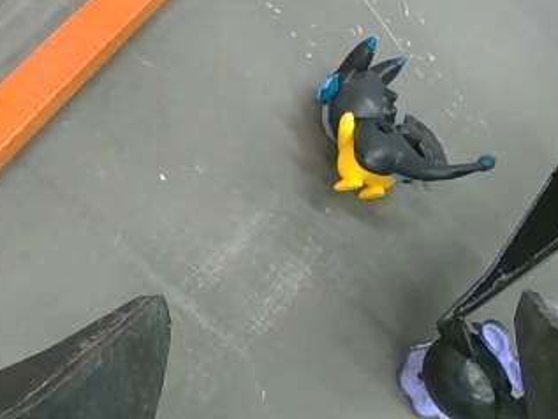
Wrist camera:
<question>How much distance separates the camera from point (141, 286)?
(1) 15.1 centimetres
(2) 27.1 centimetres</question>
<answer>(2)</answer>
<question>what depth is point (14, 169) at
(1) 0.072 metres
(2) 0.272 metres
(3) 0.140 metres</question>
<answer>(2)</answer>
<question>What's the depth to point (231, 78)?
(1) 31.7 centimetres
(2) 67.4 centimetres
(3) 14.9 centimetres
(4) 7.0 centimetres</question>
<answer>(1)</answer>
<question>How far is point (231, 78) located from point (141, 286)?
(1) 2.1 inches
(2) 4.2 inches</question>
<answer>(2)</answer>
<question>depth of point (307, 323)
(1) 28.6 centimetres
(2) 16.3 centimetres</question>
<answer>(1)</answer>
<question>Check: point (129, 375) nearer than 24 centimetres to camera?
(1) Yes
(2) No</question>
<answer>(1)</answer>
